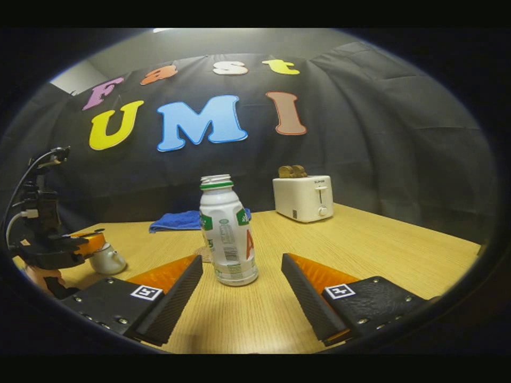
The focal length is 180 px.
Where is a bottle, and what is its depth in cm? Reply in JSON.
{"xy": [226, 227], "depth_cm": 19.0}
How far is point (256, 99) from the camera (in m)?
0.60
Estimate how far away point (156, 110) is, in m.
0.59
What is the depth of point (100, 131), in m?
0.59
